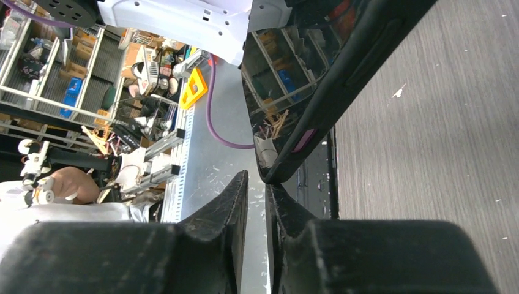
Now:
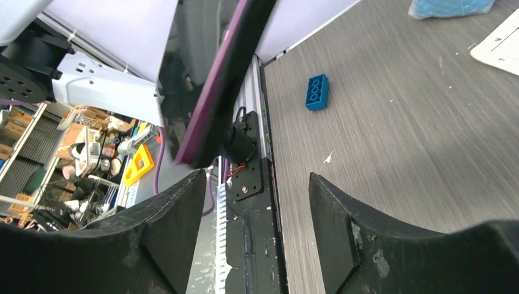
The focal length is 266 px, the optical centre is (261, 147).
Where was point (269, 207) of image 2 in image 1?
[325, 142]
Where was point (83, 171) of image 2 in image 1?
[146, 90]
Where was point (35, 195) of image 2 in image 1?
[111, 110]
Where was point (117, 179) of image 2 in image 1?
[175, 98]
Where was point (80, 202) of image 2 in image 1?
[147, 118]
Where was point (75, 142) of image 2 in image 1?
[135, 62]
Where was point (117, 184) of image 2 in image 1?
[176, 103]
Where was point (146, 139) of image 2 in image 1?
[198, 62]
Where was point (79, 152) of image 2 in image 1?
[140, 71]
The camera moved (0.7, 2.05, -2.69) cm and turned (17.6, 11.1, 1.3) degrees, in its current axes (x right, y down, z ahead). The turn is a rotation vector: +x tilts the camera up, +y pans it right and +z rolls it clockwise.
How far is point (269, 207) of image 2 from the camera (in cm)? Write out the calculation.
In image 1: (325, 142)
Lens distortion: small
Without the rotation = (325, 142) rotated by (-17.6, -11.1, -1.3) degrees = (274, 224)
Disparity in y = 224 − 207 = 17 px
Pixels from centre = 224 − 147 = 77 px
Depth = (focal length × move down − pixels from centre × move ahead) / disparity = (266 × 2.05 − 77 × (-2.69)) / 17 = (545.3 − (-207.13)) / 17 = 752.43 / 17 = 44.3 cm
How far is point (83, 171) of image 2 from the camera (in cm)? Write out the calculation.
In image 1: (146, 90)
Lens distortion: small
Without the rotation = (146, 90) rotated by (-17.6, -11.1, -1.3) degrees = (80, 175)
Disparity in y = 175 − 171 = 4 px, too small to triangulate
Depth by eye ≈ 242.1 cm
